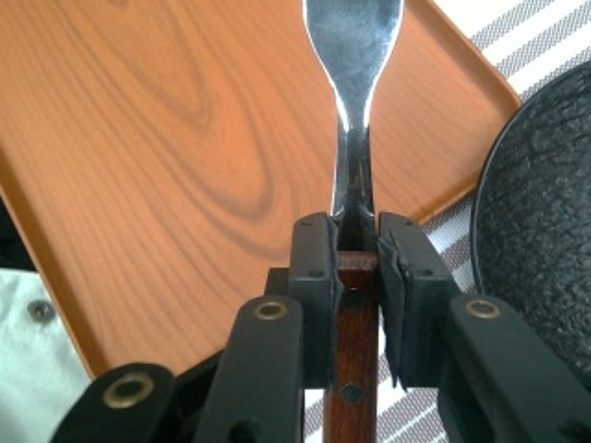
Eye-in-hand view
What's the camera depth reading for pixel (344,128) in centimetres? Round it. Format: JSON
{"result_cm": 9}

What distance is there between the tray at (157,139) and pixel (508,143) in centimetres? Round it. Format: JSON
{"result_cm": 20}

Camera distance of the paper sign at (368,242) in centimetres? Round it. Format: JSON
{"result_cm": null}

